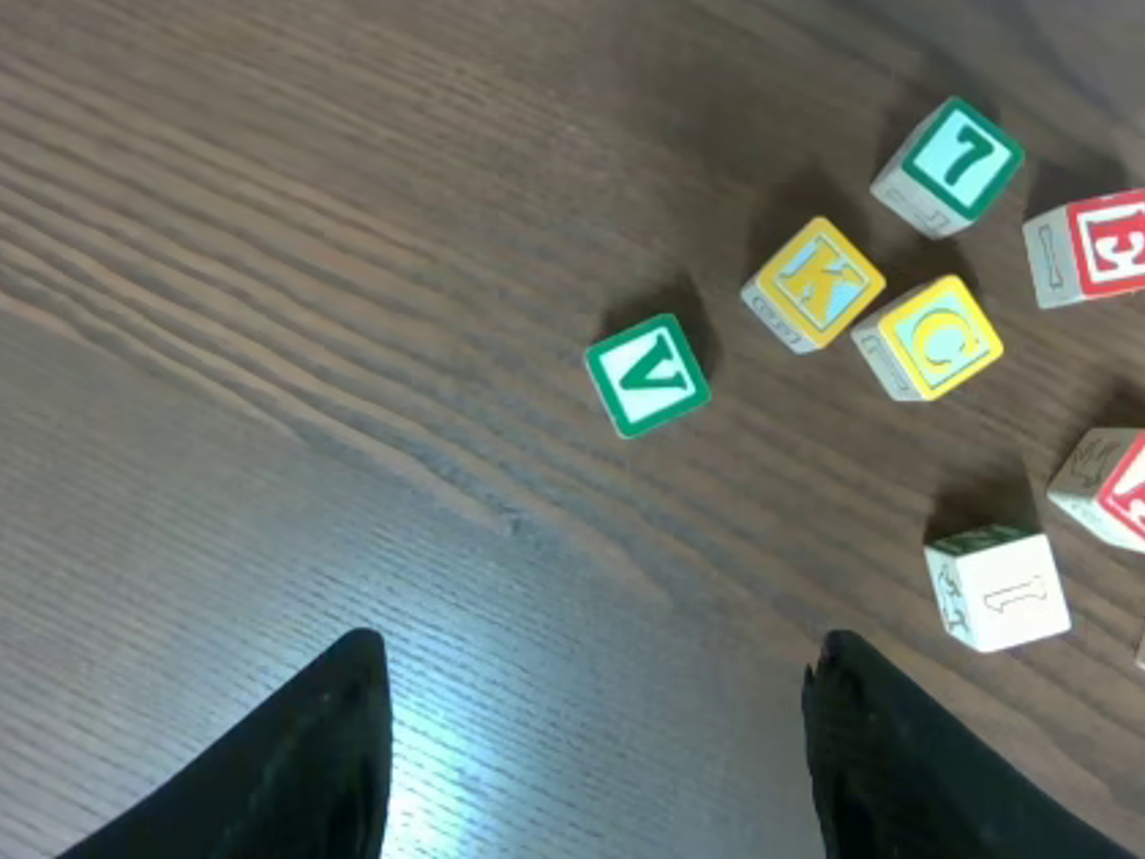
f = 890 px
**The yellow-faced cube at pixel column 928, row 342 would vanish from the frame earliest under a pan in which direction, right or left?**
left

**If I push the yellow-faced cube at pixel column 928, row 342 from its right side, will it move away from the centre or toward the centre of the photo?**
toward the centre

